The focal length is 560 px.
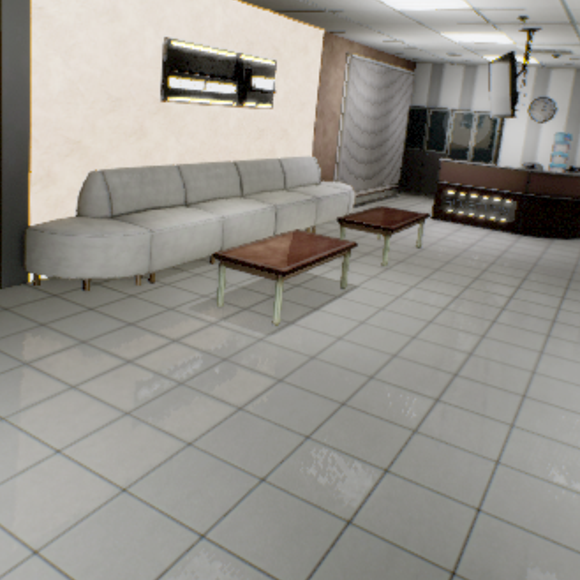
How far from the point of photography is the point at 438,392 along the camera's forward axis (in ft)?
14.1

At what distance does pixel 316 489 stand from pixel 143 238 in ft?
10.9

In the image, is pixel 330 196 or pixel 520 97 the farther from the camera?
pixel 520 97

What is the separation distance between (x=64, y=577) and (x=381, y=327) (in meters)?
3.54

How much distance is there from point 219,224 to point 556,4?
4485mm

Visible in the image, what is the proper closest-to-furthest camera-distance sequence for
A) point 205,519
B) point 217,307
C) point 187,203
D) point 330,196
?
1. point 205,519
2. point 217,307
3. point 187,203
4. point 330,196

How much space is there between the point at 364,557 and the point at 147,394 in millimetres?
1771

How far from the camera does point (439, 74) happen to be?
44.2 feet

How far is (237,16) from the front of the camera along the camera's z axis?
7.29 meters

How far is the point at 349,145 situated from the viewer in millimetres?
11107

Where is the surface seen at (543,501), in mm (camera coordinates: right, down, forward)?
(1346, 1094, 3242)

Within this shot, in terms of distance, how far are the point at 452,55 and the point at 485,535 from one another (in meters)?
10.2

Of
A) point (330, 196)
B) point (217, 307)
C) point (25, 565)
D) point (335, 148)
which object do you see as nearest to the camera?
point (25, 565)

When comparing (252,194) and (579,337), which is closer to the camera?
(579,337)

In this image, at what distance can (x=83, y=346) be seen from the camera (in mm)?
4405

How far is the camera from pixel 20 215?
530 cm

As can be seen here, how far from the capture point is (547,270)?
806 cm

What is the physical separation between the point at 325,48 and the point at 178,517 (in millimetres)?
8646

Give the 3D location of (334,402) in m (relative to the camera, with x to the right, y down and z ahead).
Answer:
(0.29, 0.73, 3.99)

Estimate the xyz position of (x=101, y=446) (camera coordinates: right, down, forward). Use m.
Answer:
(-1.06, 0.85, 3.27)

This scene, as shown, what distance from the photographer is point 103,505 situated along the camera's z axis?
2.86 m

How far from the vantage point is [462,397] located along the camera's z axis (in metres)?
4.25

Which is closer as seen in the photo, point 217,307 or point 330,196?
point 217,307
